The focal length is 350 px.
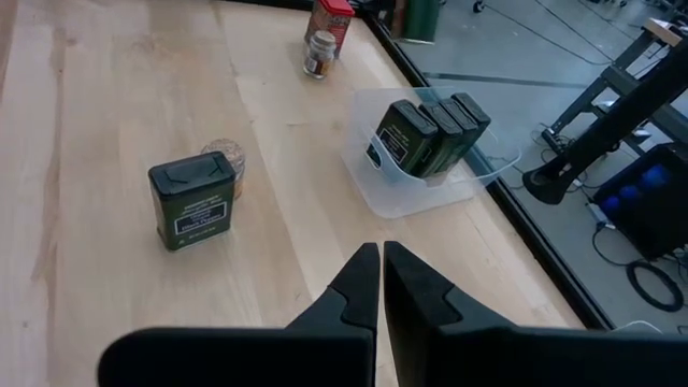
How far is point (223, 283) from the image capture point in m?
0.30

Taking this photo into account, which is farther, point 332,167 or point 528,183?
point 528,183

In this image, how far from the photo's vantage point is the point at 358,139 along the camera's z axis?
1.344ft

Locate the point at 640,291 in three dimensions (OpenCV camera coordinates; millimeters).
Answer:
(1556, 515, 1825)

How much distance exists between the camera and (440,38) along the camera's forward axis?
9.827ft

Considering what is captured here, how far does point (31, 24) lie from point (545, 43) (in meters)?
4.54

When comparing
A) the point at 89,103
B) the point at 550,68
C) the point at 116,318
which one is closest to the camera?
the point at 116,318

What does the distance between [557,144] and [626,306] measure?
1122mm

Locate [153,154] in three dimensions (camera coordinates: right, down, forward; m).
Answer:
(-0.200, -0.042, 0.358)

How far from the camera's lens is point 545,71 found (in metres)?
3.31

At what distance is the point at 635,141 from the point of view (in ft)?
8.08

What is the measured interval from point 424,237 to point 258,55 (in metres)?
0.36

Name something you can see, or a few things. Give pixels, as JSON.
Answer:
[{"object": "clear bin", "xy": [400, 188]}]

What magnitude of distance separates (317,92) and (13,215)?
367mm

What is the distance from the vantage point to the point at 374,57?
634 millimetres

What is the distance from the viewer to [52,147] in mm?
326

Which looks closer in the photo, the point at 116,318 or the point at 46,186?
the point at 116,318

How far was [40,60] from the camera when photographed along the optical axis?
15.20 inches
